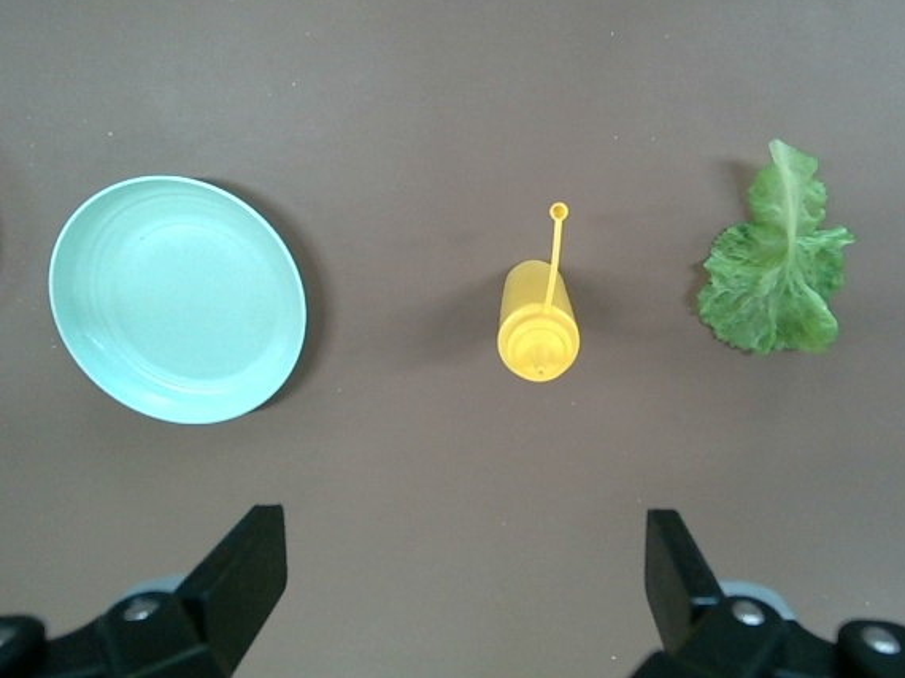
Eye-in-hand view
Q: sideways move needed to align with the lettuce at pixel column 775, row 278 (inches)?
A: right by 8.5 in
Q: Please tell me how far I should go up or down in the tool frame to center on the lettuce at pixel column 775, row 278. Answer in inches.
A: up by 1.6 in
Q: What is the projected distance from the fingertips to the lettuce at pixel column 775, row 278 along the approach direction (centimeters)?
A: 30.8 cm
